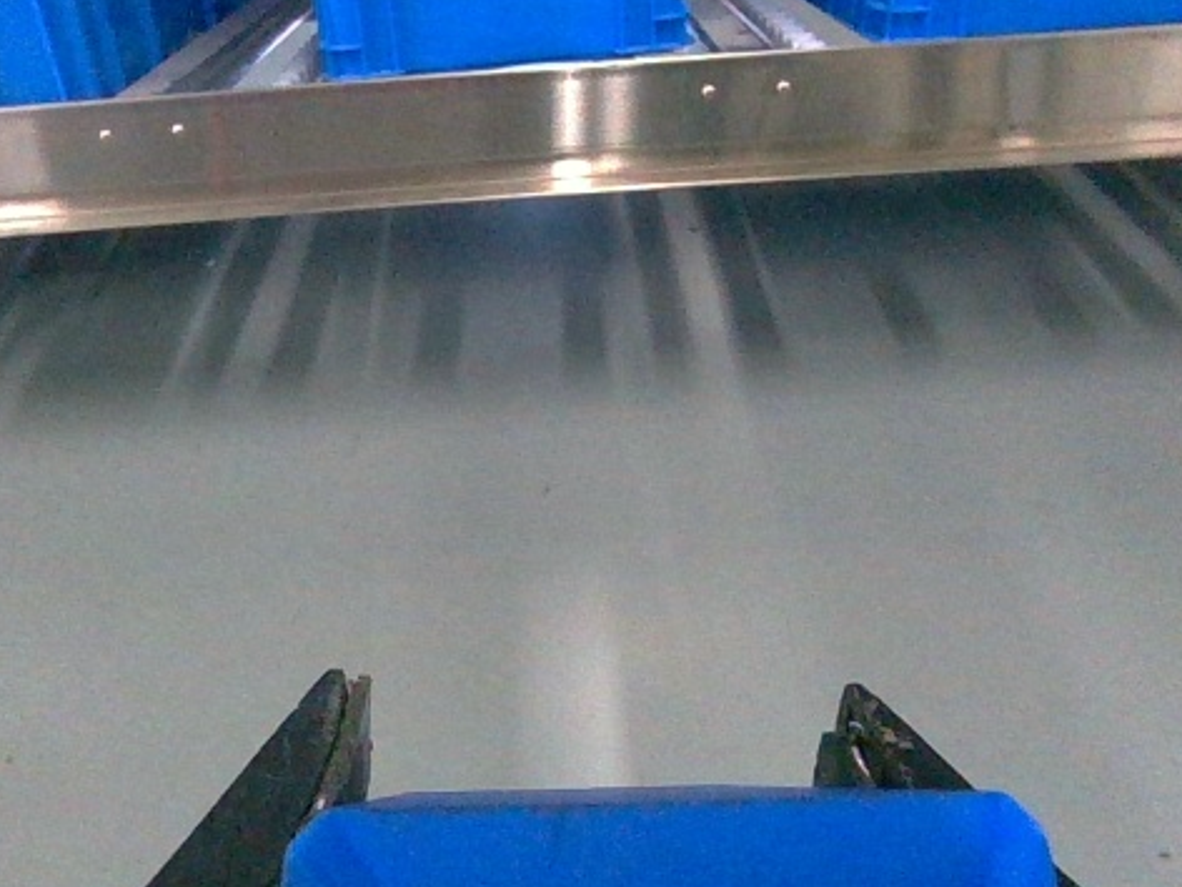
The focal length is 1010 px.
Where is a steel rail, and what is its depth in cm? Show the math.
Position in the image: (454, 119)
Endpoints: (495, 71), (505, 198)
Size in pixels = √((505 - 495)² + (198 - 71)²) = 127 px
Physical size ≈ 9.7 cm
Distance = focal length × physical size / size in pixels = 1010 × 9.7 / 127 = 77.1 cm
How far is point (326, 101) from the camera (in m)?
0.784
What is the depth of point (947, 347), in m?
1.105
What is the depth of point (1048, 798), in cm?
70.6
